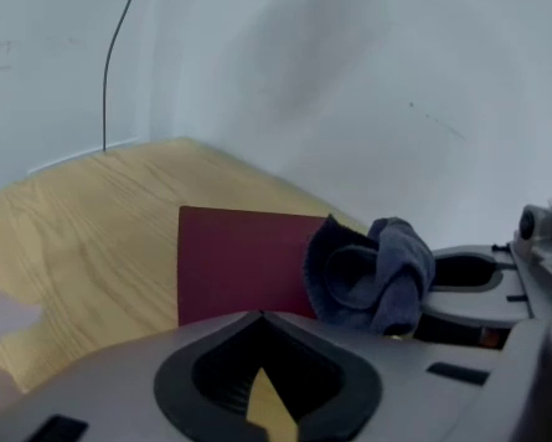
Along the viewing direction, how far away is point x=403, y=127, in cm? No need to be exact.
31 cm
What depth would a depth sensor at the camera report for point x=336, y=283, in cm? No need to be exact.
10 cm
From where this photo was taken, how far away is point x=326, y=150, in cm? No need to be exact.
39 cm
what depth is point x=269, y=204 at
Report lengths in cm. No need to be exact.
35 cm
Tell me how far into the scene point x=409, y=81 sits, measured from the camera. Report lengths in cm. No need to be exact.
27 cm
